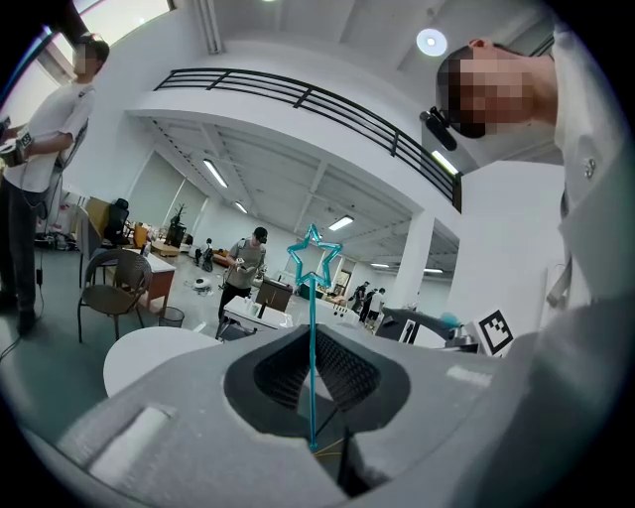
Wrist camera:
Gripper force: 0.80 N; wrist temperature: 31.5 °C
[request] is the outlined star @ (315, 255) nearer to camera compared to the spot at pixel (210, 303)
(Y/N)
[reply] N.
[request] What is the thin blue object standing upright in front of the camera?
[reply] A star-topped wand
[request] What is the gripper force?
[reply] The gripper force is 0.80 N.
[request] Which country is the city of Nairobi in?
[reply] Kenya
[request] From the outlined star @ (315, 255), how far is the spot at pixel (224, 225)?
[reply] Roughly 3.23 m.
[request] What's the depth of the spot at pixel (278, 150) in this frame?
[reply] Roughly 2.08 m.
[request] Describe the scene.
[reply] This is a wide fisheye view of a bright, white indoor workspace with a balcony and black railing above. A dark gripper is at the bottom, with a blue star on a stick in front of it. Several people are around the room, along with chairs, tables and a black-and-white printed marker on the right.
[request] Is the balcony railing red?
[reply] No, the railing is black.
